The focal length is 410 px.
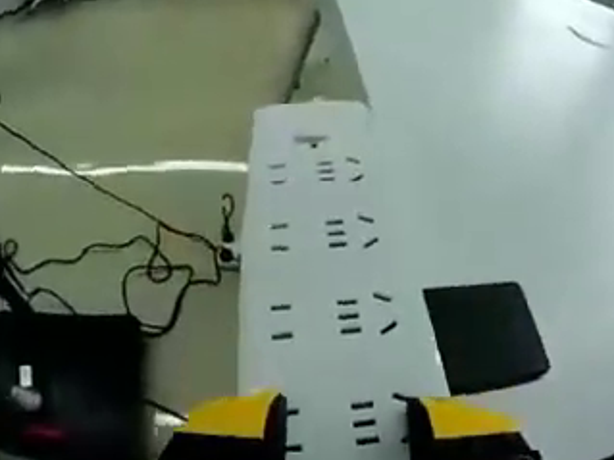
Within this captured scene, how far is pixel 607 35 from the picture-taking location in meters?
0.61

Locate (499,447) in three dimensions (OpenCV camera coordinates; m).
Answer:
(0.045, 0.054, 0.080)

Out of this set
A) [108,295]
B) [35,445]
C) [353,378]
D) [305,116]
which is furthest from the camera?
[108,295]

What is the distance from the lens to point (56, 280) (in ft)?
3.28

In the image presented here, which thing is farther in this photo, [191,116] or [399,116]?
[191,116]

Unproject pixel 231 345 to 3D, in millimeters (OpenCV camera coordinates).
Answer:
(-185, 281, 951)

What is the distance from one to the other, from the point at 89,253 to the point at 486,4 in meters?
1.17

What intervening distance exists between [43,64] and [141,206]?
1497 millimetres

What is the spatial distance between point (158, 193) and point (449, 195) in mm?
1188

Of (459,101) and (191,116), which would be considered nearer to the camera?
(459,101)

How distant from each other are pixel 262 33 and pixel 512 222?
2.32 metres

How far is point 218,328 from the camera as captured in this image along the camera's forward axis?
97.6cm

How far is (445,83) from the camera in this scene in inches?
12.23

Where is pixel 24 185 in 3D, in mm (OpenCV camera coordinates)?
(-1057, -147, 1228)

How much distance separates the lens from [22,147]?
4.476ft

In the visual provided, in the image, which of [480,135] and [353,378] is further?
[480,135]

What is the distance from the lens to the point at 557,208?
0.712ft

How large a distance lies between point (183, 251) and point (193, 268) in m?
0.07

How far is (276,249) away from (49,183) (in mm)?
1422

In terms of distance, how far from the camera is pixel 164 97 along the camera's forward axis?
1650 millimetres

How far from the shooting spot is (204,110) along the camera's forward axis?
1592mm

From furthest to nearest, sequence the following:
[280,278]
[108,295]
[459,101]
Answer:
1. [108,295]
2. [459,101]
3. [280,278]

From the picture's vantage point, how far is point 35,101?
1.59 meters
